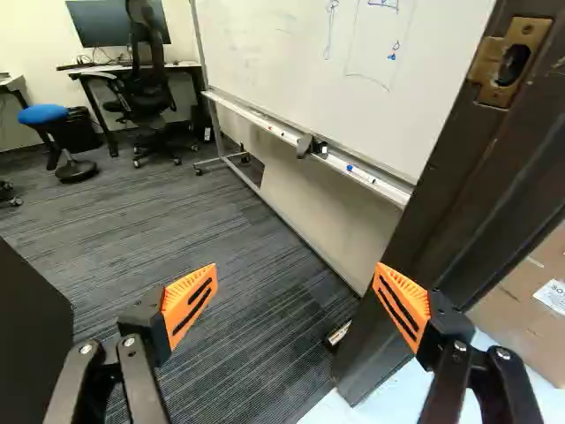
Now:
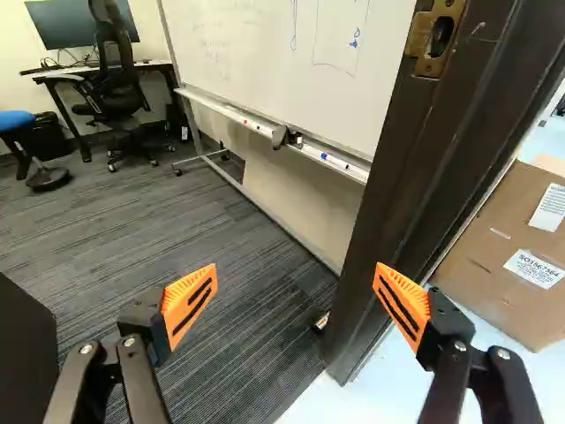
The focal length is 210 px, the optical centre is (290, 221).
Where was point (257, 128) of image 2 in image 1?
[281, 135]
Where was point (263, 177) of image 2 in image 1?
[282, 182]
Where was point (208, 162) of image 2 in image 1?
[228, 164]
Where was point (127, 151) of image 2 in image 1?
[152, 149]
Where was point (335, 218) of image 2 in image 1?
[353, 230]
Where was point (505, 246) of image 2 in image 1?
[537, 274]
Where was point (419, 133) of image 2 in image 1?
[477, 164]
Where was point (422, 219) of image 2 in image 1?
[469, 254]
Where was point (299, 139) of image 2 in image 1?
[324, 148]
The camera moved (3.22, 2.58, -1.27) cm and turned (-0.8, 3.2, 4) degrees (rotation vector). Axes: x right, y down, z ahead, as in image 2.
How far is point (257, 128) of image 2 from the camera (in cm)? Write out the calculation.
In image 1: (281, 135)
Lens distortion: small
With the camera's turn undone = (281, 135) rotated by (0.8, -3.2, -4) degrees = (263, 132)
Parallax in x = 263 − 257 = 6 px, too small to triangulate
Estimated depth ≈ 97.0 cm
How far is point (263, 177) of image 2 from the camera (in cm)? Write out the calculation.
In image 1: (282, 182)
Lens distortion: small
With the camera's turn undone = (282, 182) rotated by (0.8, -3.2, -4) degrees = (267, 180)
Parallax in x = 267 − 263 = 4 px, too small to triangulate
Estimated depth ≈ 149.3 cm
